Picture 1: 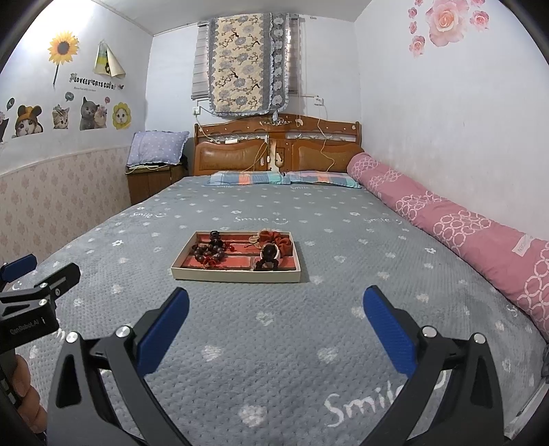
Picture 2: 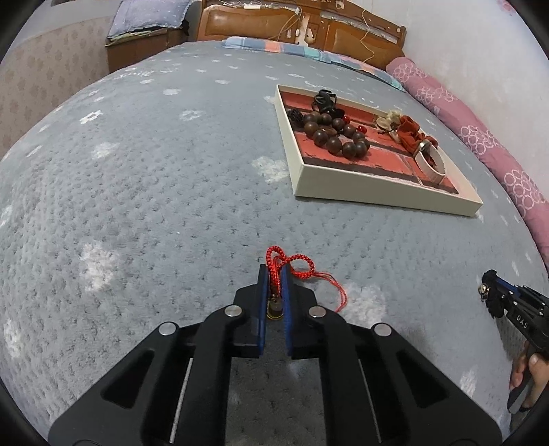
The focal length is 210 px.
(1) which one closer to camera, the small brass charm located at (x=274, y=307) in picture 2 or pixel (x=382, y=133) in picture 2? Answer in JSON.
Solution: {"value": "small brass charm located at (x=274, y=307) in picture 2"}
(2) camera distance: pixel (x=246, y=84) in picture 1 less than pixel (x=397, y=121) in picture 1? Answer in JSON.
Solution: {"value": false}
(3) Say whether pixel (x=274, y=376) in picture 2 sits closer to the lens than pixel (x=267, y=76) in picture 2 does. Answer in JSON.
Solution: {"value": true}
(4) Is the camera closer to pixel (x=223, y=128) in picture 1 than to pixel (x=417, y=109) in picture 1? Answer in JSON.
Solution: {"value": false}
